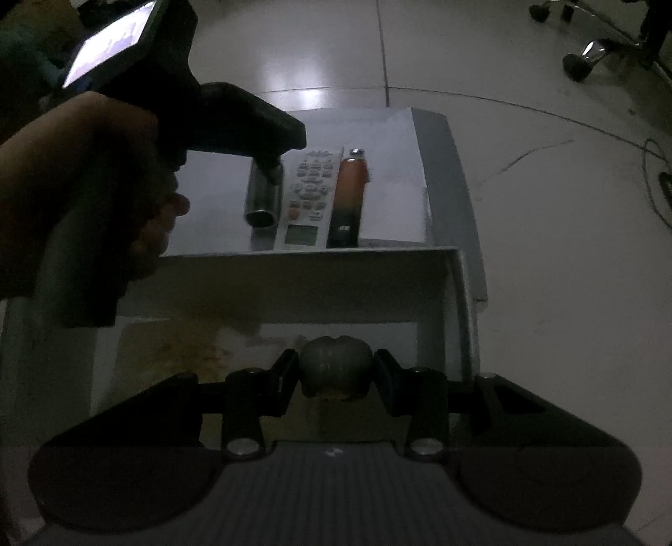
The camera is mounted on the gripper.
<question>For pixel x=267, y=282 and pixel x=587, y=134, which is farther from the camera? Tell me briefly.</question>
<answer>Pixel x=587, y=134 is more distant.</answer>
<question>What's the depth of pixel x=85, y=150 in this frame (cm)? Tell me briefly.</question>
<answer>That's 8.0 centimetres.</answer>
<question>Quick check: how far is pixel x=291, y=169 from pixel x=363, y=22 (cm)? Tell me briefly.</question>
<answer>Straight line: 45.4 centimetres.</answer>
